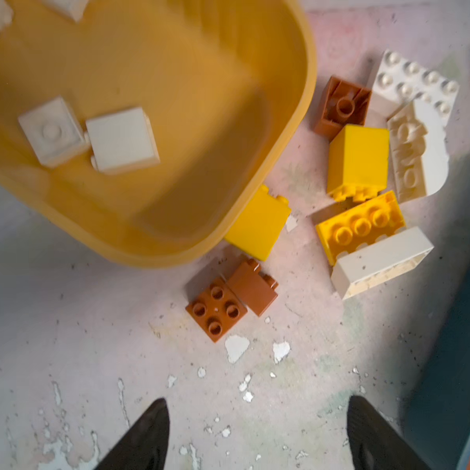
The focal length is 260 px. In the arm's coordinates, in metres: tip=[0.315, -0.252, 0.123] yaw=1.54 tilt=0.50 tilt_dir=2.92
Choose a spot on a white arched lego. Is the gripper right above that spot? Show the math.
White arched lego: pixel (416, 150)
Going straight down, the gripper lands at: (240, 327)
Offset right in the picture ≈ 0.127 m
Offset up in the picture ≈ 0.124 m
Picture right, in the arm's axes = (cos(yaw), sin(yaw)) = (cos(1.54), sin(1.54)) = (0.031, 1.000)
Picture up, in the arm's axes = (-sin(yaw), cos(yaw)) = (-1.000, 0.031)
Move = offset right × picture right + offset up × picture up = 0.127 × (0.031, 1.000) + 0.124 × (-1.000, 0.031) = (-0.120, 0.131) m
New position = tip + move = (0.315, -0.252) + (-0.120, 0.131) = (0.195, -0.121) m
Length of the move = √((-0.120)² + 0.131²) = 0.178 m
Lined up (within 0.02 m)? 0.178 ≥ 0.02, so no
